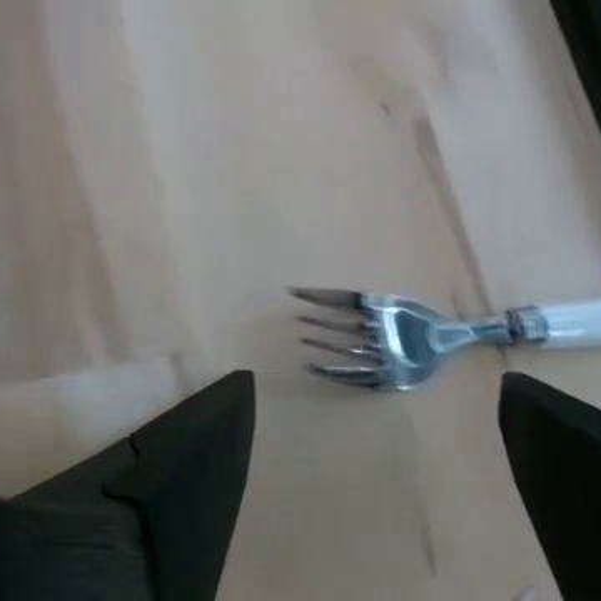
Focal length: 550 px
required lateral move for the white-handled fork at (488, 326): right
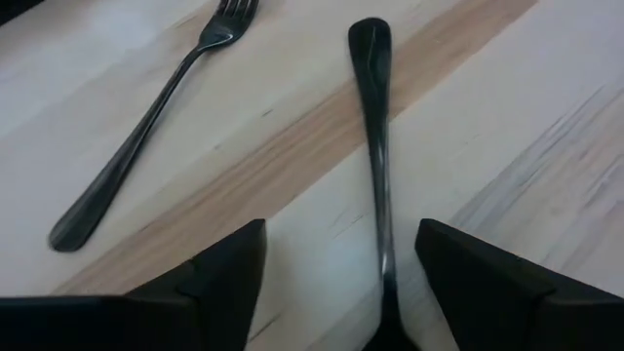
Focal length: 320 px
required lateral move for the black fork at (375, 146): right
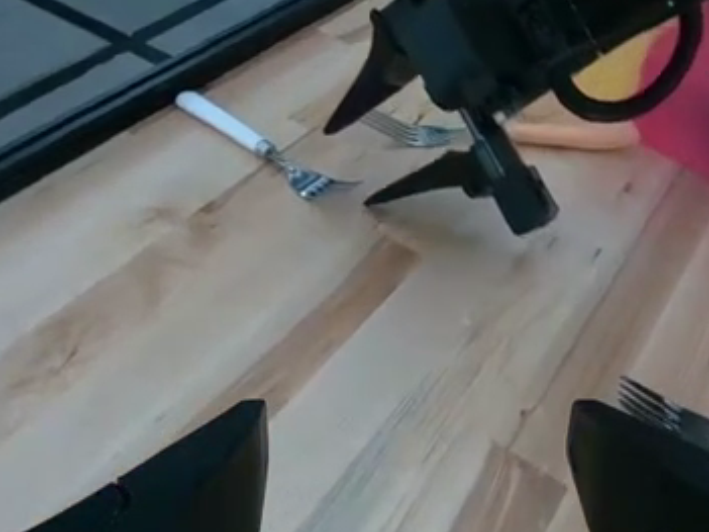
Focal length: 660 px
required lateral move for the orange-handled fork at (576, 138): right
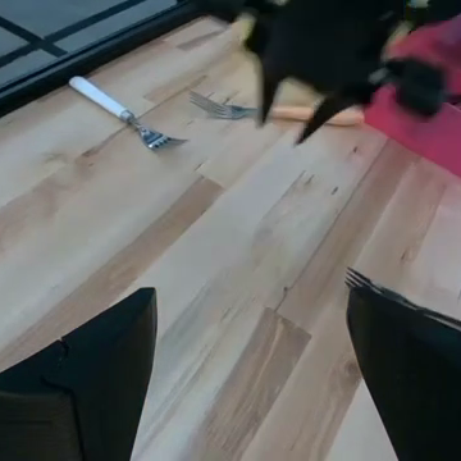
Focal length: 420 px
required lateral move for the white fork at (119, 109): left
